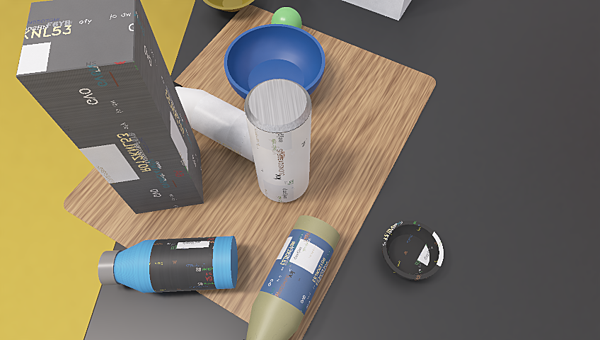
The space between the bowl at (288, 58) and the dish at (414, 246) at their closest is 0.167 m.
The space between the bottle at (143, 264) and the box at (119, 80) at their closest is 0.041 m.
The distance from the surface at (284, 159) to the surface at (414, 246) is 0.158 m.
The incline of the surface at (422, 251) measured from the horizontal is 0 deg.
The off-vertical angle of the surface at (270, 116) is 90 deg.
